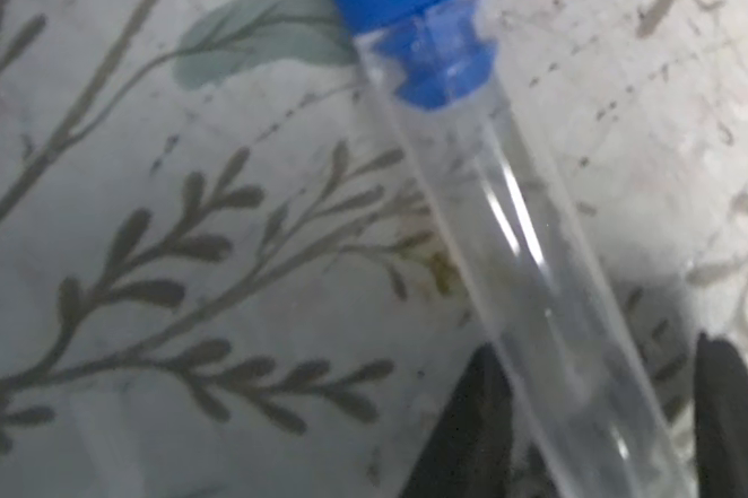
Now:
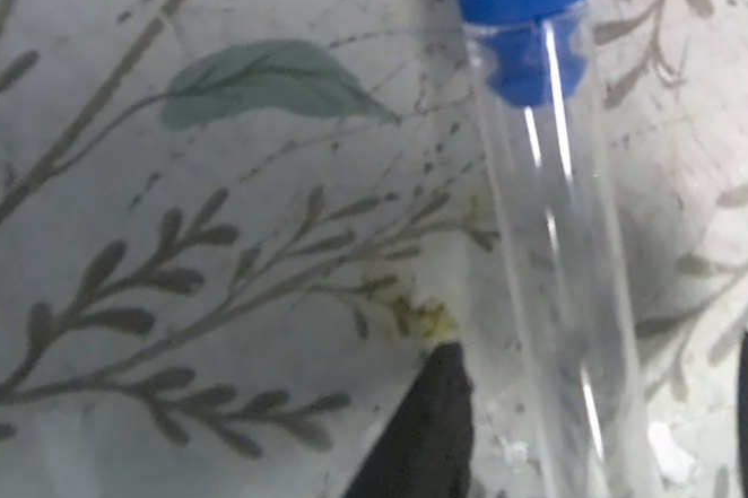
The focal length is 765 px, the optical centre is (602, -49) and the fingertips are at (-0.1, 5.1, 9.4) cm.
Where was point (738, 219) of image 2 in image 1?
out of view
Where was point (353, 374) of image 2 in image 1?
[394, 338]
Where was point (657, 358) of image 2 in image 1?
[718, 307]
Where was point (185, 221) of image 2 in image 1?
[208, 185]
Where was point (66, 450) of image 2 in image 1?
[106, 431]
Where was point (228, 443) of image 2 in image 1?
[271, 418]
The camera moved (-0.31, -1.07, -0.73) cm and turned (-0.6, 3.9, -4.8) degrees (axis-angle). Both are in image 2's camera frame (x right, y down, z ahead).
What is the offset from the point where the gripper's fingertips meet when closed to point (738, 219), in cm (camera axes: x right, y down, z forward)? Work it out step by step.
Match in image 1: out of view, so can't triangulate
Estimated depth ≈ 10.9 cm
Right of the camera ≈ 1.9 cm
Down from the camera ≈ 3.6 cm
From the fingertips = (right, down, depth) − fingertips = (1.9, 3.6, 10.9) − (-0.1, 5.1, 9.4) = (2.0, -1.5, 1.5) cm
Is that point where the fingertips would close? no
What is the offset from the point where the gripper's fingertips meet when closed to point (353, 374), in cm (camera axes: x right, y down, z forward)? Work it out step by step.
Match in image 1: (394, 338)
Lens distortion: small
Without the rotation = (394, 338) rotated by (0.6, -3.9, 4.8) degrees = (306, 315)
Shift in y = 315 − 374 = -59 px
Pixels from centre = 315 − (-49) = 364 px
Depth = (focal length × move down − pixels from centre × move ahead) ÷ shift = (765 × (-1.07) − 364 × (-0.73)) ÷ (-59) = (-818.55 − (-265.72)) ÷ (-59) = -552.83 ÷ (-59) = 9.4 cm
Right of the camera ≈ -3.1 cm
Down from the camera ≈ 4.9 cm
From the fingertips = (right, down, depth) − fingertips = (-3.1, 4.9, 9.4) − (-0.1, 5.1, 9.4) = (-3.0, -0.2, 0.0) cm
Is that point where the fingertips would close? maybe
